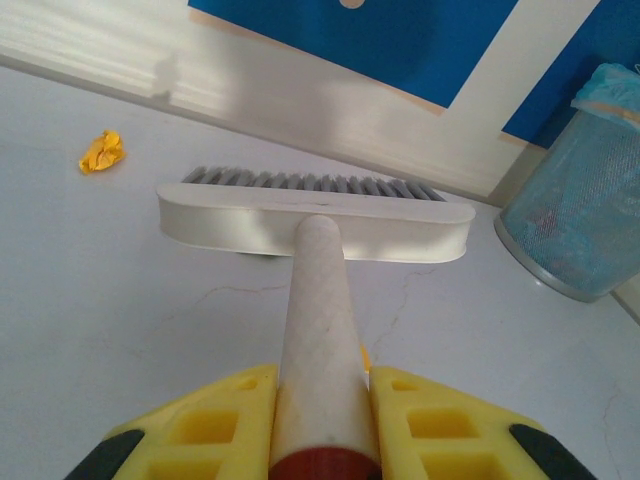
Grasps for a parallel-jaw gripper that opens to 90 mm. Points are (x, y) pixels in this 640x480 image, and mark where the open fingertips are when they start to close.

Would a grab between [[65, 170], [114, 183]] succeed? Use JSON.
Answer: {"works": false, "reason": "misses"}

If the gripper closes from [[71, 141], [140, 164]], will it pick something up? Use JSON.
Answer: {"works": true}

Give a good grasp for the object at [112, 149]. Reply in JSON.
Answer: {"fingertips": [[77, 149], [125, 165]]}

